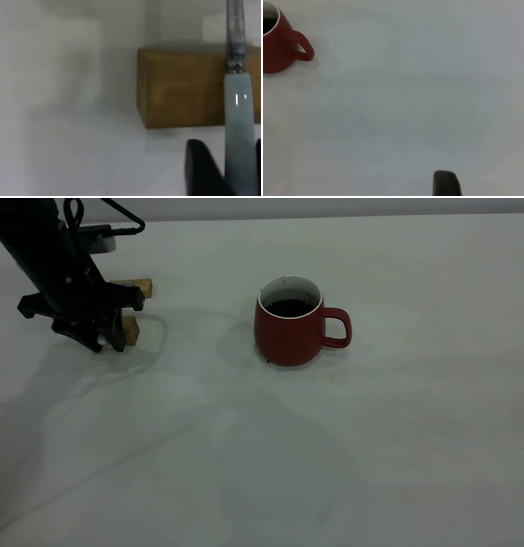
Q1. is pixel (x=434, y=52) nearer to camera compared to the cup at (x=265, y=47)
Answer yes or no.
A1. no

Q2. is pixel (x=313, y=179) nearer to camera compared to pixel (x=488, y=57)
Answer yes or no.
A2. yes

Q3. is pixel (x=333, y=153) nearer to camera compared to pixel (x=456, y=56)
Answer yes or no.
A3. yes

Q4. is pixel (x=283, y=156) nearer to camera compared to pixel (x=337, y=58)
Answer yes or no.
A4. yes

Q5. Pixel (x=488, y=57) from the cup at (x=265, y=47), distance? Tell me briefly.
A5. The 3D distance between pixel (x=488, y=57) and the cup at (x=265, y=47) comes to 36.1 centimeters.

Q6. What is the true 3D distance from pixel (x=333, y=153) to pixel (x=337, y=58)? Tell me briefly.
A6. Pixel (x=333, y=153) and pixel (x=337, y=58) are 17.1 centimeters apart.

